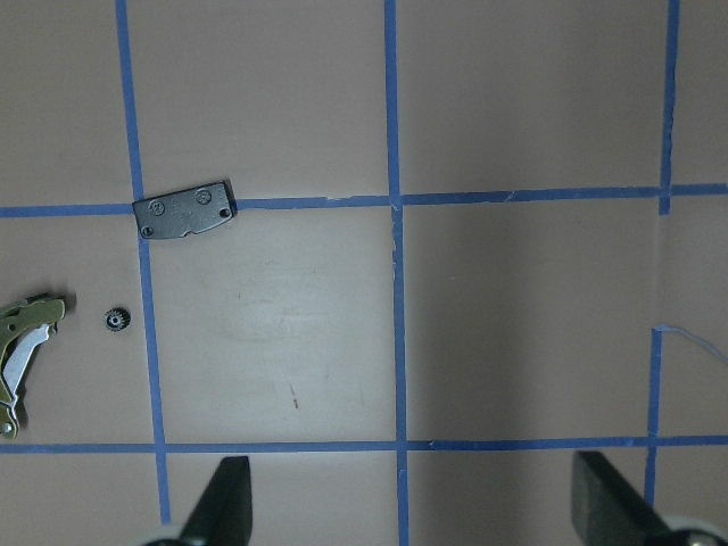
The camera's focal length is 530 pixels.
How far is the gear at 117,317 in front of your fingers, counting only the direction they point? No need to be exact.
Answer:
about 341 mm
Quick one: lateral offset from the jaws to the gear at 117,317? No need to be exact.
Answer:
left: 253 mm
